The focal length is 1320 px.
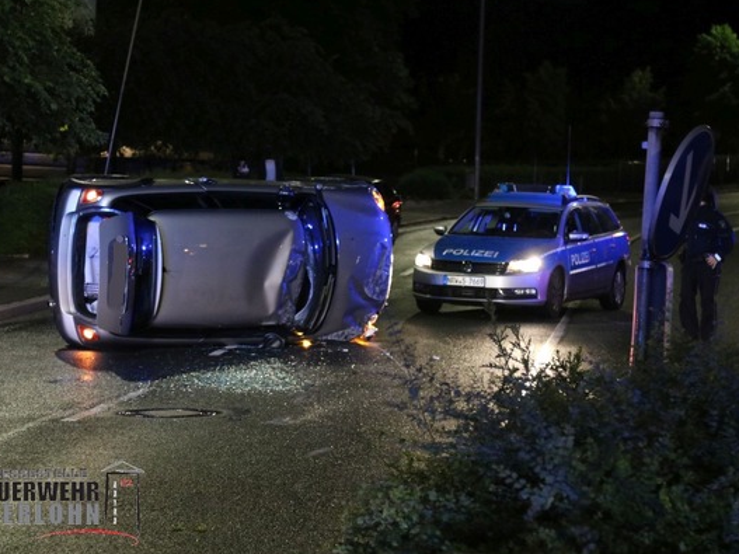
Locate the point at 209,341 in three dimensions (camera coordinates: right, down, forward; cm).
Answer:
(-144, 58, 1194)

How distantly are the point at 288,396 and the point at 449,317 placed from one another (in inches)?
230

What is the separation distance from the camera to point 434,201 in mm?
46175

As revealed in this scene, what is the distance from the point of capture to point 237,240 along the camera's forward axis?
12.1 metres

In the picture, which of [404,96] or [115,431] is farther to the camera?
[404,96]

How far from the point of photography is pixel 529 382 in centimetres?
576

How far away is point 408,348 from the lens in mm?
6303

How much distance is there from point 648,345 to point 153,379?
6.26 meters

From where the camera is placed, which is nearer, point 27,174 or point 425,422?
point 425,422

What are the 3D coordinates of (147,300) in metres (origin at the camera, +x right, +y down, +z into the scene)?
(-2.03, 0.22, 12.15)

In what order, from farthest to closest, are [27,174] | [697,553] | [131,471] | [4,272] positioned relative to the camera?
[27,174], [4,272], [131,471], [697,553]

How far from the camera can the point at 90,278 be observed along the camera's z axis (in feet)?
39.7

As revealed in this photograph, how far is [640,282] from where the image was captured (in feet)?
25.6

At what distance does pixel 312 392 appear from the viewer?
10971mm

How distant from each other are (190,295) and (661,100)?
60268 millimetres

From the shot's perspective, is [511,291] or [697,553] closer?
[697,553]

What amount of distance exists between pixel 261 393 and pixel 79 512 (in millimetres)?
3785

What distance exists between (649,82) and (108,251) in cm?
6223

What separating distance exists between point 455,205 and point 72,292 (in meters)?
32.6

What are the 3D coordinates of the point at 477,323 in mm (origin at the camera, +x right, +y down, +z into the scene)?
(1289, 552, 15786)

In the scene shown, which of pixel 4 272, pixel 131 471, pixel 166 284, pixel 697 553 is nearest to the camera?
pixel 697 553

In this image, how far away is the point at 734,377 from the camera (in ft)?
17.7

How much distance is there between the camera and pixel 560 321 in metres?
16.1
